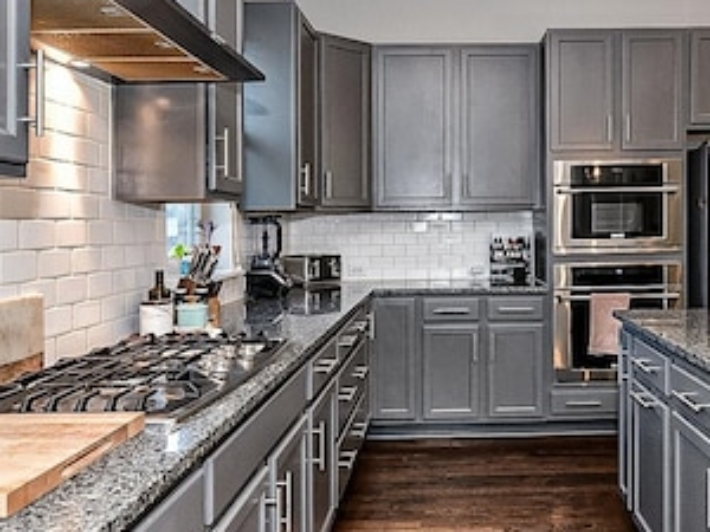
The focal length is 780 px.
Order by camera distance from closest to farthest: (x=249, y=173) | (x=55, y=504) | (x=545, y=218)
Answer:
(x=55, y=504) < (x=249, y=173) < (x=545, y=218)

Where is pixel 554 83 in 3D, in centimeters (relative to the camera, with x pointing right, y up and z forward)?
(116, 106, 440)

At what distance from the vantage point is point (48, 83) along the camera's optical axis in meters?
2.18

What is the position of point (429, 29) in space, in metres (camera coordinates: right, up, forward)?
(0.49, 1.53, 5.00)

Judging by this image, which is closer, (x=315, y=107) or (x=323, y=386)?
(x=323, y=386)

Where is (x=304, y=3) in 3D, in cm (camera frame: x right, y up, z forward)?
(-31, 170, 509)

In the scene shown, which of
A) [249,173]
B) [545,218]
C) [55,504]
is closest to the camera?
[55,504]

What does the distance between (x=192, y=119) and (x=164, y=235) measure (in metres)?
0.58

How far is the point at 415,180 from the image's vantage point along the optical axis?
4763 millimetres

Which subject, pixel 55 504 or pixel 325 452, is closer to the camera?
pixel 55 504

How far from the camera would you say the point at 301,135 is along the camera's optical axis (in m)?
3.91

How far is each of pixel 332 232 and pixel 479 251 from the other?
3.13ft

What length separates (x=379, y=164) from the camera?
188 inches

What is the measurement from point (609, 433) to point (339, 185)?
2.14 meters

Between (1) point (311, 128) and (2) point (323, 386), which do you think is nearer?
(2) point (323, 386)

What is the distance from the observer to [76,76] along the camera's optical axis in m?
2.38

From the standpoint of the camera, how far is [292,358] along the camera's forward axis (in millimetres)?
2263

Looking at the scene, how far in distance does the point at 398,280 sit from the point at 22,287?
3.12 metres

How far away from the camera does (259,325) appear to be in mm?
3045

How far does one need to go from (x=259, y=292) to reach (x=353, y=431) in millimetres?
1005

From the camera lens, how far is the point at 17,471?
1.16m

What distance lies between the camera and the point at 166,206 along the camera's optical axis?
3.16m

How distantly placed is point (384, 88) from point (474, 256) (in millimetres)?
1214
